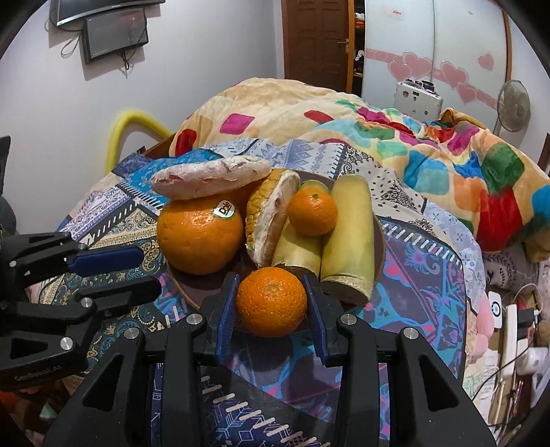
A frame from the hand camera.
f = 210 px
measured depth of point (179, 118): 1307 mm
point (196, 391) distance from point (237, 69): 2216 mm
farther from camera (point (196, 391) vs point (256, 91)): point (256, 91)
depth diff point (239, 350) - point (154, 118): -990 mm
